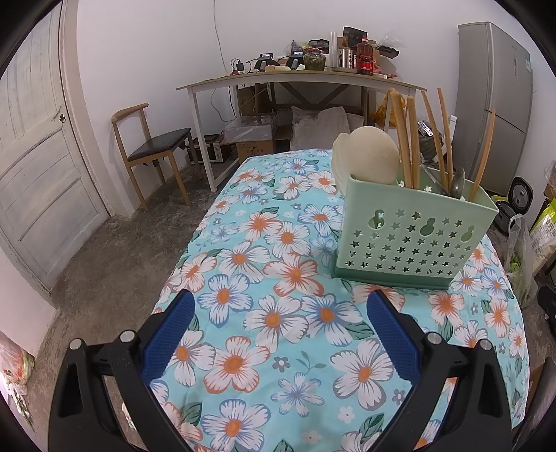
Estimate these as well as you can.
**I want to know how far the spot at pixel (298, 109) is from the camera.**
about 132.6 centimeters

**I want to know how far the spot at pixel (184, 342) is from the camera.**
about 20.2 centimeters

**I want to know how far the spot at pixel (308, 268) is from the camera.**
about 26.9 centimeters

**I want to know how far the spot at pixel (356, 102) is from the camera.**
about 151.0 centimeters

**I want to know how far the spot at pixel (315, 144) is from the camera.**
about 132.9 centimeters

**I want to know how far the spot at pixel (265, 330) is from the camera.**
about 21.1 centimeters

